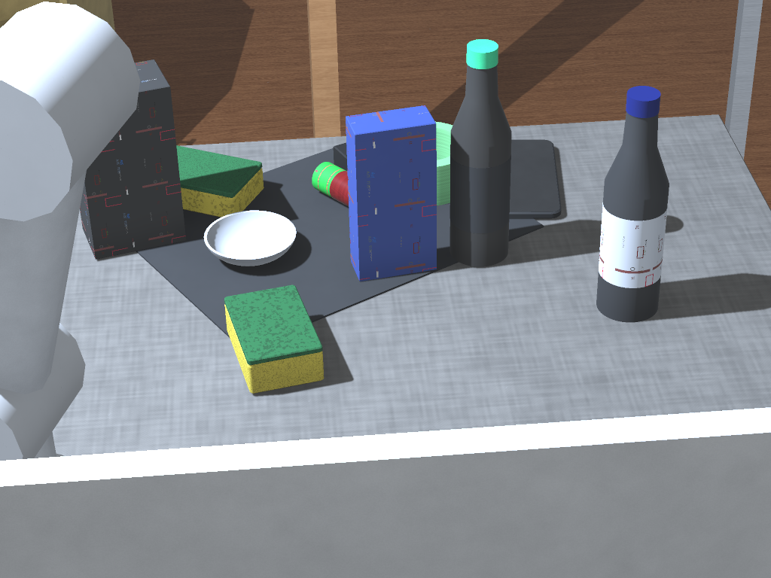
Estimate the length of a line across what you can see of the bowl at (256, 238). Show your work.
Physical span ≈ 9.2 cm
Opposite edges: (204, 238), (294, 238)
Span in the image = 294 - 204 = 90 px
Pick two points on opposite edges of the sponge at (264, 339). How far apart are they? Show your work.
Physical span ≈ 7.6 cm
Opposite edges: (234, 346), (315, 330)
Span in the image = sqrt((315 - 234)^2 + (346 - 330)^2) = 83 px
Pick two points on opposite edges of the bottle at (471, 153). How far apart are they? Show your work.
Physical span ≈ 5.9 cm
Opposite edges: (450, 153), (510, 153)
Span in the image = 510 - 450 = 60 px
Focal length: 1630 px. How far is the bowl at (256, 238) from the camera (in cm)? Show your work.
Depth = focal length * physical span / span in the image = 1630 * 9.2 / 90 = 166.6 cm
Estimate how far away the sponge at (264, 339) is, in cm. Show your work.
Depth = focal length * physical span / span in the image = 1630 * 7.6 / 83 = 149.3 cm
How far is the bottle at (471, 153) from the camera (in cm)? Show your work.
Depth = focal length * physical span / span in the image = 1630 * 5.9 / 60 = 160.3 cm
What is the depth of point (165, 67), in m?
3.940
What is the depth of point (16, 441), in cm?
119.4
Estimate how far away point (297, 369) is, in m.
1.480
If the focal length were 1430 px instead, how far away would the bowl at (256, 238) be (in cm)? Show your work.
Depth = focal length * physical span / span in the image = 1430 * 9.2 / 90 = 146.2 cm
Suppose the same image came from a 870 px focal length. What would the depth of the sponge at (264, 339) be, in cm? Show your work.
Depth = focal length * physical span / span in the image = 870 * 7.6 / 83 = 79.7 cm
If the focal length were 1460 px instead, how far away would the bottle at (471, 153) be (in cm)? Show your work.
Depth = focal length * physical span / span in the image = 1460 * 5.9 / 60 = 143.6 cm
